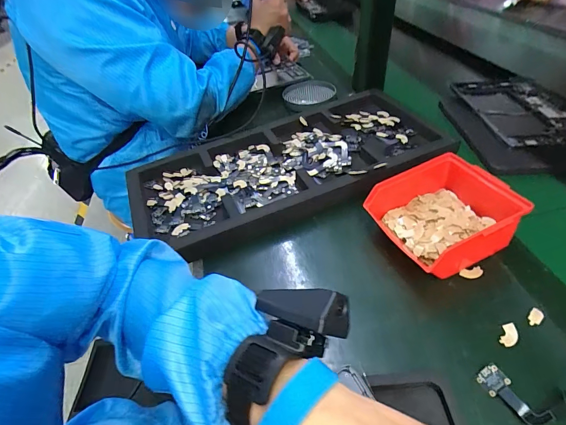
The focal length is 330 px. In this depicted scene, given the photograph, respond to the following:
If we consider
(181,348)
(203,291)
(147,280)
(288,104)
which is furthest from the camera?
(288,104)

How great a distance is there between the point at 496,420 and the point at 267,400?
207 millimetres

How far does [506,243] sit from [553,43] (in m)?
0.979

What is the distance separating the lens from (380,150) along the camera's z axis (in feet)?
1.734

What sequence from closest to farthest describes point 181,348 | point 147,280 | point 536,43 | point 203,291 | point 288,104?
point 181,348 → point 203,291 → point 147,280 → point 288,104 → point 536,43

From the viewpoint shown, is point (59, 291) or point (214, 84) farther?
point (214, 84)

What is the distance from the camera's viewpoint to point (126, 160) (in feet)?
2.316

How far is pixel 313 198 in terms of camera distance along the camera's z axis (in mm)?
452

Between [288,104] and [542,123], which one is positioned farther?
[288,104]

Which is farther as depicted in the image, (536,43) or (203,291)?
(536,43)

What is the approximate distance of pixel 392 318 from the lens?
346mm

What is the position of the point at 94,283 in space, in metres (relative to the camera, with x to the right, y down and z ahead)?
(-0.151, 0.057, 0.268)

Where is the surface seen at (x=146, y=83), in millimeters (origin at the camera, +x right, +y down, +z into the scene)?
(-233, -220, 567)

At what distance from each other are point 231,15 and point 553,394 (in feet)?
5.313

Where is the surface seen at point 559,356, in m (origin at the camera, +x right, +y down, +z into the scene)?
(0.247, 0.128, 0.296)

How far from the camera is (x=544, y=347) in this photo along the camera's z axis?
30.3cm

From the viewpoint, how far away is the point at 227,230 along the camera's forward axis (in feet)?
1.396

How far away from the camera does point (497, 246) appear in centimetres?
37.1

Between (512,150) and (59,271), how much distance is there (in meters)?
0.586

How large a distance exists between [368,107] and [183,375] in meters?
0.542

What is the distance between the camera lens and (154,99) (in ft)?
1.915

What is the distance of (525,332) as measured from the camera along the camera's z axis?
316mm

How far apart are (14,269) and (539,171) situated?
0.607 meters
